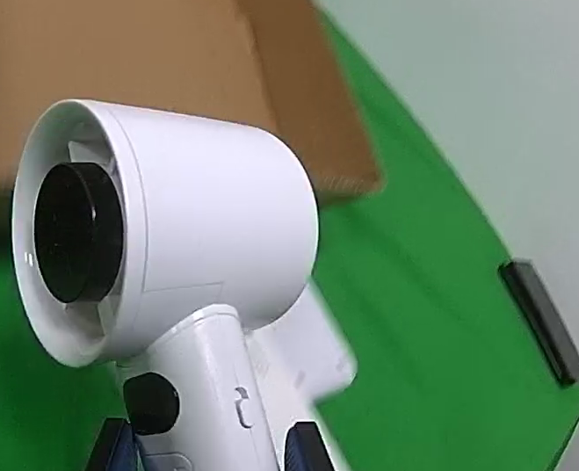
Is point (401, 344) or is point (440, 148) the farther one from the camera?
point (440, 148)

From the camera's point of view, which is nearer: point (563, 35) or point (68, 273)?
point (68, 273)

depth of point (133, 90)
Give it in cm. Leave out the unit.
30.1

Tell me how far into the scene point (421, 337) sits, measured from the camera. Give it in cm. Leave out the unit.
40.9

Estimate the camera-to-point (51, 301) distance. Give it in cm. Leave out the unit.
12.2

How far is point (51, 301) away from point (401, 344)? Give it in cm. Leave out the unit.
30.3

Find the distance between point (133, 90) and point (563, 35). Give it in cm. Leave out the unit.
61.0

